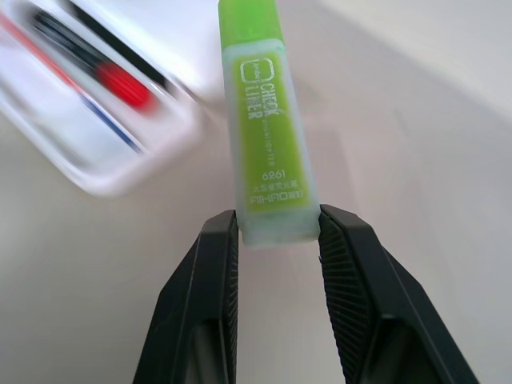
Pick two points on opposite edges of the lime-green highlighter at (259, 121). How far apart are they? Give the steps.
True span ≈ 2.2 cm
Opposite edges: (230, 124), (299, 117)
Span in the image = sqrt((299 - 230)^2 + (124 - 117)^2) = 69 px
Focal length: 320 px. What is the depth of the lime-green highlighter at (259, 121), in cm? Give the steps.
Distance = focal length * true span / span in the image = 320 * 2.2 / 69 = 10.2 cm
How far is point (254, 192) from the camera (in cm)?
9.2
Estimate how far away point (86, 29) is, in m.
0.20
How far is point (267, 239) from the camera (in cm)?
9.2
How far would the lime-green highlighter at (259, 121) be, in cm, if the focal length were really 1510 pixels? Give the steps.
Distance = focal length * true span / span in the image = 1510 * 2.2 / 69 = 48.1 cm
